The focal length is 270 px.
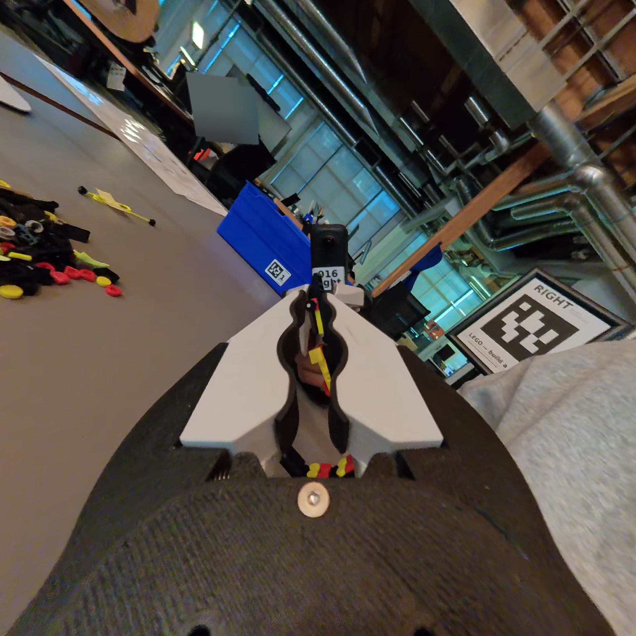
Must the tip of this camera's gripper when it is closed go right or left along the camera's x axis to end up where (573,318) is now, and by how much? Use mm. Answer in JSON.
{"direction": "right", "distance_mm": 643}

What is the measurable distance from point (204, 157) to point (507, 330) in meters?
3.728

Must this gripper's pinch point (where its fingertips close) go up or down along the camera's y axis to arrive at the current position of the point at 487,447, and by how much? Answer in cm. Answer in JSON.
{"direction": "down", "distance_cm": 4.5}

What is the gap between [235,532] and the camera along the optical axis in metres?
0.046

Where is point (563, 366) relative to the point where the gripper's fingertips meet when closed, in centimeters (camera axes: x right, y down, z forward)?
(29.3, 7.3, 16.6)

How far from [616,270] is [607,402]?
10.235 feet

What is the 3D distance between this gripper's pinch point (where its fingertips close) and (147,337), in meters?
0.123

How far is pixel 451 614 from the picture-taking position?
38mm

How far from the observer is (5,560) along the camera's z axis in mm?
79

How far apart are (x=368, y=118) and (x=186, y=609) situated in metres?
5.775

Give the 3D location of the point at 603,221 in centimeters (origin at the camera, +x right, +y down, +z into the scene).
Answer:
(225.1, -76.2, 210.5)

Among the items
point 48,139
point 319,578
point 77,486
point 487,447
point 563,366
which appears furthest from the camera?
point 563,366

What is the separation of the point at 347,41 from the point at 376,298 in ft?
12.573

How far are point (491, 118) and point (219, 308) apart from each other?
10.870ft

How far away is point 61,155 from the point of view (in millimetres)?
265

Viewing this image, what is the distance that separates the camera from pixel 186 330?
22.0 cm

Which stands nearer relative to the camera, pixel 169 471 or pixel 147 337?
pixel 169 471

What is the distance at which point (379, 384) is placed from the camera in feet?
0.260

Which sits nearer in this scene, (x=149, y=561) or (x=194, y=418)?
(x=149, y=561)

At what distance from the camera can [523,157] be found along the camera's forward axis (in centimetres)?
255.5

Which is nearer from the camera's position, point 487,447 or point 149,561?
point 149,561

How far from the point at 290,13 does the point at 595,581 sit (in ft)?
20.848

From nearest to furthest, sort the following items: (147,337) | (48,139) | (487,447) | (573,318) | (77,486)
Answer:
(487,447) → (77,486) → (147,337) → (48,139) → (573,318)

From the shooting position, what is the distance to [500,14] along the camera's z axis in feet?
6.251

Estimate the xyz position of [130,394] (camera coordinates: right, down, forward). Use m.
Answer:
(-0.101, 0.041, 0.144)

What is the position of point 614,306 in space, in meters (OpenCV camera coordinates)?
(2.892, -0.111, 2.598)

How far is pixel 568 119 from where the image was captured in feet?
6.771
